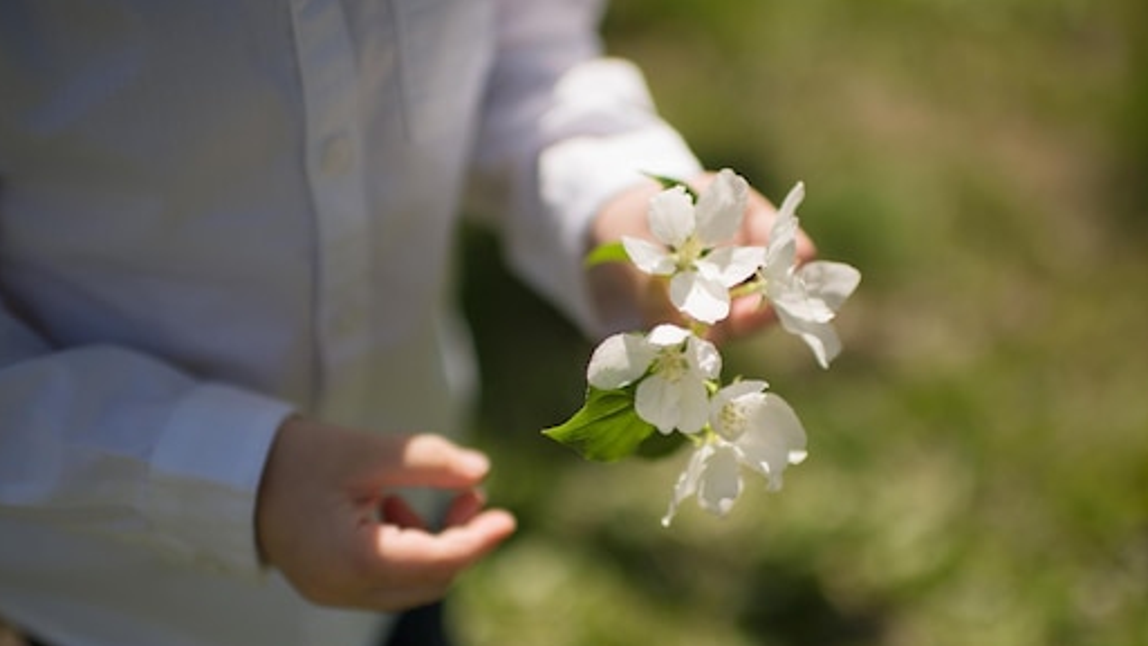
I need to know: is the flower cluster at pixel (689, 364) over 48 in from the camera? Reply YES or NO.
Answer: NO
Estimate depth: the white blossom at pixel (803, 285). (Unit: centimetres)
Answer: 56.3
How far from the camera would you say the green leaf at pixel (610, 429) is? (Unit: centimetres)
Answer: 57.1
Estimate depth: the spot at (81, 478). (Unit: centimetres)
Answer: 63.5
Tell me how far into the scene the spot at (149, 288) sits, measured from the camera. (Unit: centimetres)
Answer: 67.7
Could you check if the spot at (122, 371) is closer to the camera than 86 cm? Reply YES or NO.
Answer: YES
